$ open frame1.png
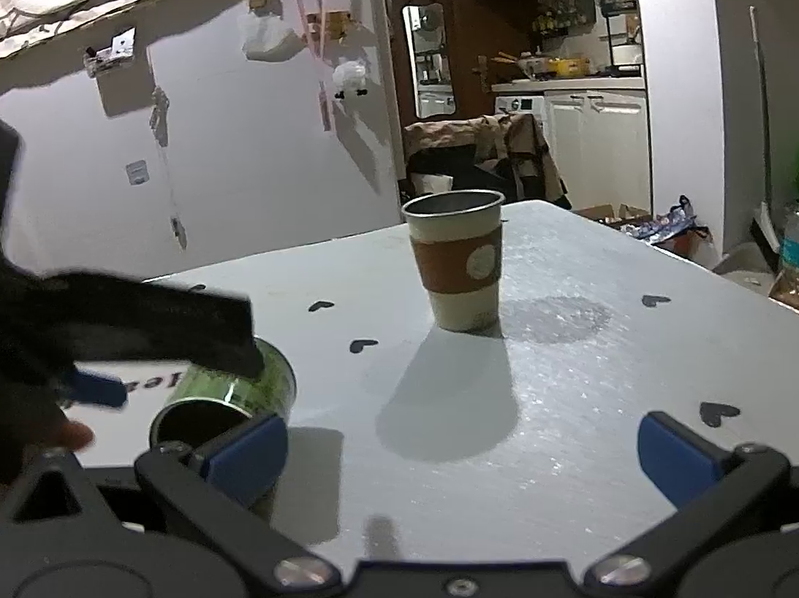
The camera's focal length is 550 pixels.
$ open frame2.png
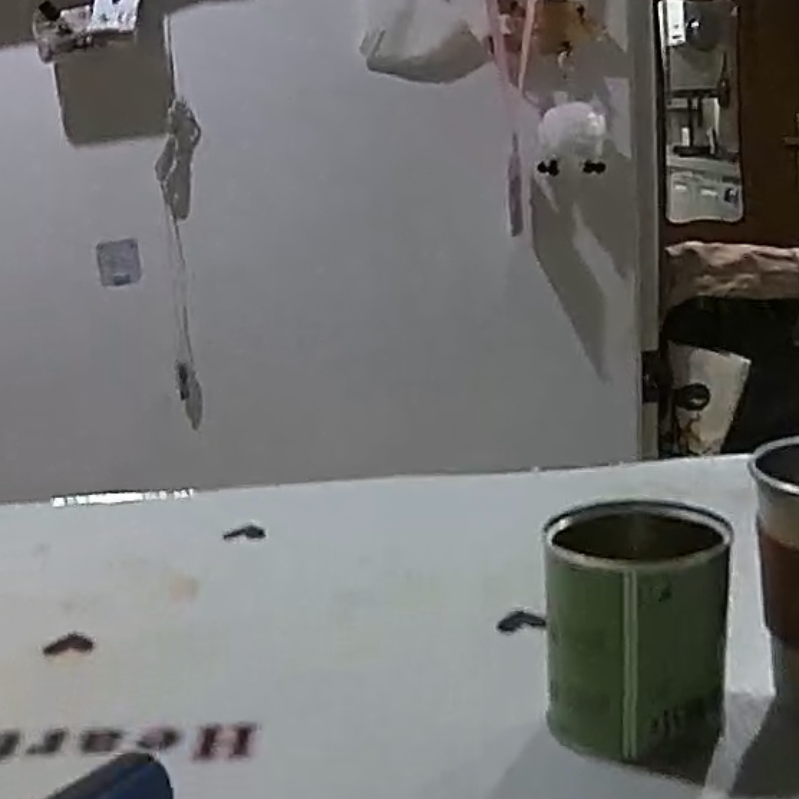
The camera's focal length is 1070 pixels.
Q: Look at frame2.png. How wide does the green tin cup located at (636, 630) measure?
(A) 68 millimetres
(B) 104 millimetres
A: A
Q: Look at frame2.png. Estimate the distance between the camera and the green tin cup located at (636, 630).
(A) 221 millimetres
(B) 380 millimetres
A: B
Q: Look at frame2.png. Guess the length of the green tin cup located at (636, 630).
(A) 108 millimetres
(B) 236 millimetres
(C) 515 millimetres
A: A
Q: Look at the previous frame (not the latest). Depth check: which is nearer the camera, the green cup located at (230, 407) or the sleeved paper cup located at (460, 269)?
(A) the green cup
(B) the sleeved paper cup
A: A
